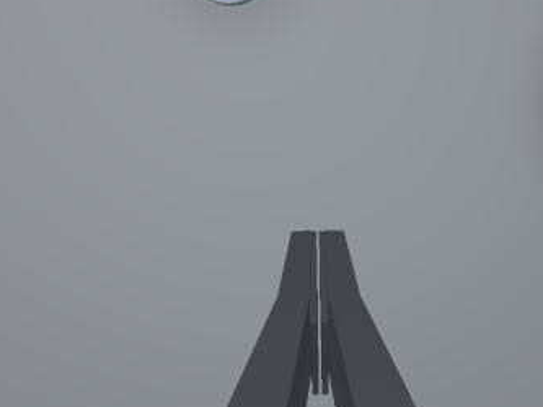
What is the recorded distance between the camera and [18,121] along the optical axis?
1.094 ft

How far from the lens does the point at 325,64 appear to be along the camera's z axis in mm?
314

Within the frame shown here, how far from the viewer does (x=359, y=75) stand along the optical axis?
316 mm

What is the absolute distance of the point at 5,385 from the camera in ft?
1.292

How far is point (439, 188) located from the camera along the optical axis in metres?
0.336

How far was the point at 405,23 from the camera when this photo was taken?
1.000ft

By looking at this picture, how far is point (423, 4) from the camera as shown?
30.1 centimetres

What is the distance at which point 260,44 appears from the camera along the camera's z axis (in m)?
0.313

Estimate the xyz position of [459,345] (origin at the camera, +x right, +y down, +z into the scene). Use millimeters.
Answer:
(156, 118, 373)

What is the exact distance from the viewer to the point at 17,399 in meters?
0.398

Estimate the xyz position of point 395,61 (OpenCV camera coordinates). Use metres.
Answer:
(0.088, -0.101, 0.312)

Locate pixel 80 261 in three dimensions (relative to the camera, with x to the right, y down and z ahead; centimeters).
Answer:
(-14.2, 4.3, 36.2)
